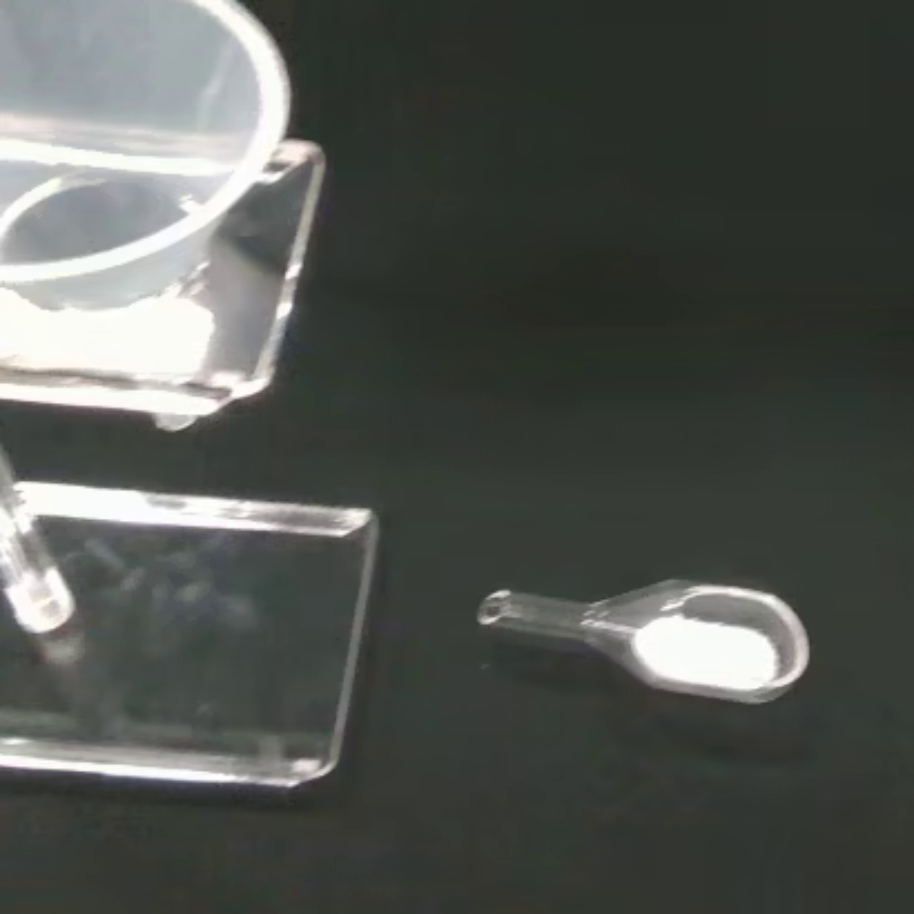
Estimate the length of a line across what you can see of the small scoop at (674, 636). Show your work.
True size ≈ 10.9 cm
Edge pixels: (480, 612), (807, 653)
Size in pixels = √((807 - 480)² + (653 - 612)²) = 330 px
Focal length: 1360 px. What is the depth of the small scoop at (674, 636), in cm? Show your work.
Distance from the camera = focal length × true size / size in pixels = 1360 × 10.9 / 330 = 44.9 cm
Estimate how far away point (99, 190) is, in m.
0.310
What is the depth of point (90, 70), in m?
0.310
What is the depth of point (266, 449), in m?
0.495
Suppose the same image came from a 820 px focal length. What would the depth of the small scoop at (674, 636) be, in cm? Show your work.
Distance from the camera = focal length × true size / size in pixels = 820 × 10.9 / 330 = 27.1 cm
